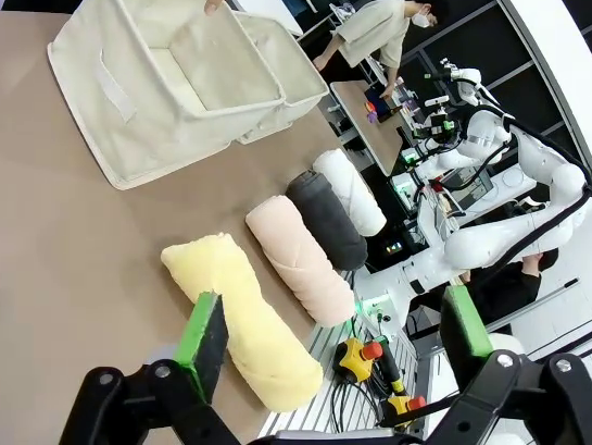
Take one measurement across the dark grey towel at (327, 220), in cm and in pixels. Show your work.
Actual span: about 20.4 cm
Opposite edges: (299, 175), (357, 267)
Span in pixels = sqrt((357 - 299)^2 + (267 - 175)^2) = 109 px
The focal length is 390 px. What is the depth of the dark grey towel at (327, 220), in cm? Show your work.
Distance = focal length * actual span / span in pixels = 390 * 20.4 / 109 = 73.0 cm
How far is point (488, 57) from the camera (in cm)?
417.5
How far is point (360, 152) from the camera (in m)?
2.304
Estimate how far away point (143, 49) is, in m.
0.337
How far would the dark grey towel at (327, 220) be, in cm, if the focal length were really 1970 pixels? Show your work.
Distance = focal length * actual span / span in pixels = 1970 * 20.4 / 109 = 368.7 cm
